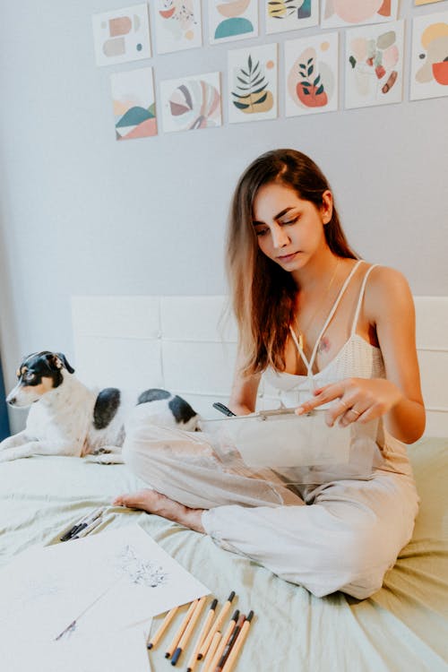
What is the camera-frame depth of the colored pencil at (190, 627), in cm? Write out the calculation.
Edge pixels: (205, 597), (172, 665)
True span parallel to the image plane ≈ 11.7 cm
Span in the image = √((205 − 172)² + (665 − 597)²) = 76 px
Focal length ≈ 460 px
Distance from the camera = focal length × true span / span in the image = 460 × 11.7 / 76 = 70.8 cm
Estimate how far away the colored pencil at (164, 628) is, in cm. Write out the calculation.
Edge pixels: (176, 607), (148, 649)
True span parallel to the image plane ≈ 8.0 cm
Span in the image = √((176 − 148)² + (649 − 607)²) = 50 px
Distance from the camera = focal length × true span / span in the image = 460 × 8.0 / 50 = 73.6 cm
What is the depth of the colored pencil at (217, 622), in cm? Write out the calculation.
Edge pixels: (235, 593), (198, 660)
True span parallel to the image plane ≈ 12.0 cm
Span in the image = √((235 − 198)² + (660 − 593)²) = 77 px
Distance from the camera = focal length × true span / span in the image = 460 × 12.0 / 77 = 71.7 cm
